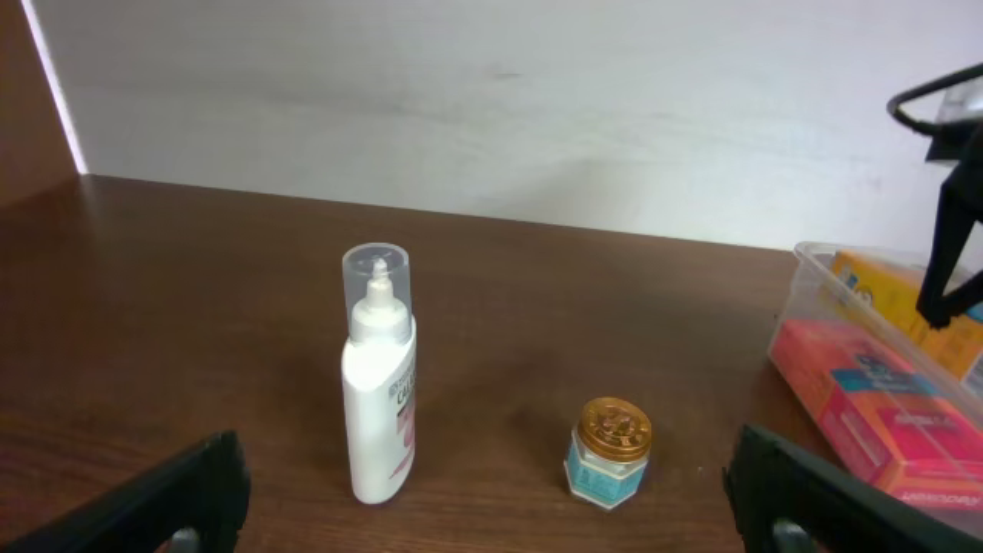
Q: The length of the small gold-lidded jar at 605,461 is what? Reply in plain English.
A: Looks like 5.8cm.
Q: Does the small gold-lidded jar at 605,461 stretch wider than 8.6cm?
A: No
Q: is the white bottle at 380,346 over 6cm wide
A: No
